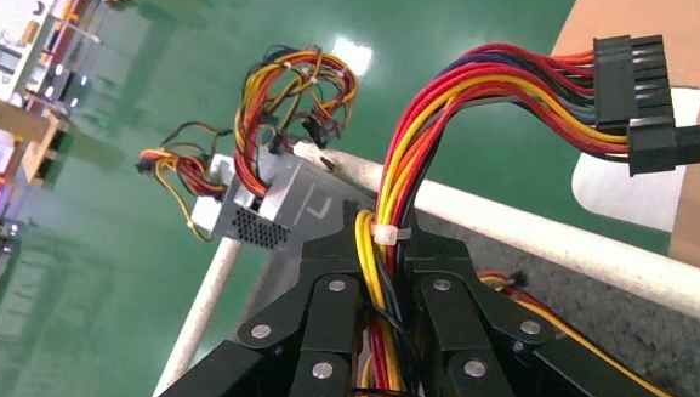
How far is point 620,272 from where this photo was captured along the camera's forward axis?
338 mm

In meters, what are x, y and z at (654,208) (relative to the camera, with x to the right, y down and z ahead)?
(0.365, 0.012, 0.636)

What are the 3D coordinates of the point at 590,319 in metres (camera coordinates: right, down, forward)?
(0.189, 0.096, 0.415)

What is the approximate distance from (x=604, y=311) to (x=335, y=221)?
0.264 meters

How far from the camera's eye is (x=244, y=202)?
0.557m

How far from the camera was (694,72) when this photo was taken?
0.361 m

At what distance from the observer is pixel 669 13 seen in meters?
0.394

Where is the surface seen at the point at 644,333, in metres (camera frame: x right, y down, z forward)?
(0.213, 0.098, 0.380)

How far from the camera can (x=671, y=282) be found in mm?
315

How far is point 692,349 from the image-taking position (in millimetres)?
352

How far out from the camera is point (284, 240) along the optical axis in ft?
2.100

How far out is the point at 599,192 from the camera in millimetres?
689

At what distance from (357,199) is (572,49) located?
246 millimetres

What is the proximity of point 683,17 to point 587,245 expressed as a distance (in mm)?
182

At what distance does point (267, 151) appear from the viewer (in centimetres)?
54.0
